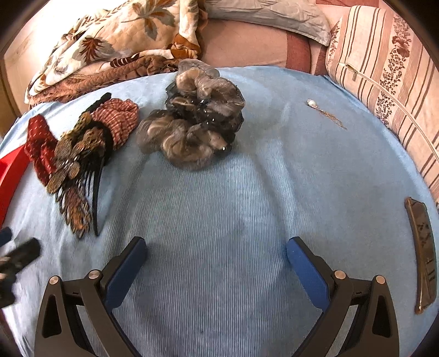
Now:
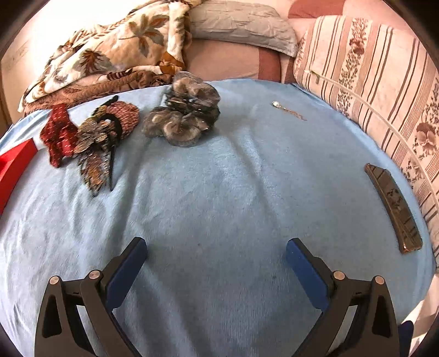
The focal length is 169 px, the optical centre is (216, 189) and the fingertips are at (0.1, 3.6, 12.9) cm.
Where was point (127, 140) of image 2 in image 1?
[121, 152]
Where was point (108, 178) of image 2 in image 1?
[91, 223]
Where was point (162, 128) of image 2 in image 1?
[161, 145]
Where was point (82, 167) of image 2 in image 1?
[61, 205]
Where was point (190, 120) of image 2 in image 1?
[199, 135]
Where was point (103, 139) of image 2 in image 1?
[77, 172]
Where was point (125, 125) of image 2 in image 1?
[116, 135]
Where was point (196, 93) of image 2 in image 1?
[208, 93]
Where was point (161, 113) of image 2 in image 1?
[159, 122]
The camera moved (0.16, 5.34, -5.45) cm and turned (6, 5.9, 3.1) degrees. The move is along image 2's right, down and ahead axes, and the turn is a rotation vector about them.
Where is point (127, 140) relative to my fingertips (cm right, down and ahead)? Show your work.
Match in image 1: (121, 152)
Lens distortion: too large to triangulate
Depth by eye ~ 21.1 cm
Right of the camera ~ -12.8 cm
Down from the camera ~ -7.0 cm
Offset = (right, down, depth) - fingertips = (-12.8, -7.0, 21.1) - (0.1, 3.6, 12.9) = (-12.9, -10.6, 8.2) cm
Would closing now pinch that exact spot? no
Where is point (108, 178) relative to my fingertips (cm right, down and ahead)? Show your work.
Match in image 1: (91, 223)
Lens distortion: too large to triangulate
Depth by eye ~ 14.5 cm
Right of the camera ~ -10.9 cm
Down from the camera ~ -1.1 cm
Offset = (right, down, depth) - fingertips = (-10.9, -1.1, 14.5) - (0.1, 3.6, 12.9) = (-11.0, -4.7, 1.6) cm
Would closing now pinch that exact spot? no
